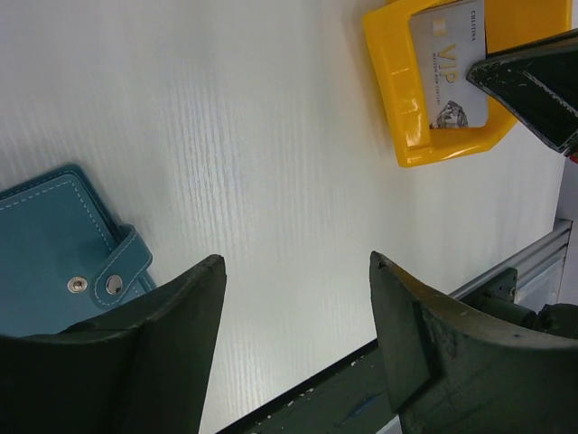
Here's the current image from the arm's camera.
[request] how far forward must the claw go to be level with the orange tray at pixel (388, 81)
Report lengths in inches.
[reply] 6.3 inches
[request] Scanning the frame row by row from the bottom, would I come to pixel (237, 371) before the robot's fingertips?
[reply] yes
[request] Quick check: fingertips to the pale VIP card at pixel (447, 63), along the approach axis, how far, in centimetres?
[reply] 17.2 centimetres
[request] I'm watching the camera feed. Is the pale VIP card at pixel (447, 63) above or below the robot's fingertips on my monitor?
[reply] above
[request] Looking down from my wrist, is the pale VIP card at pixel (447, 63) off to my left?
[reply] no
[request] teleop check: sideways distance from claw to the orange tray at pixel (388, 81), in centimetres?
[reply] 6.7 centimetres right
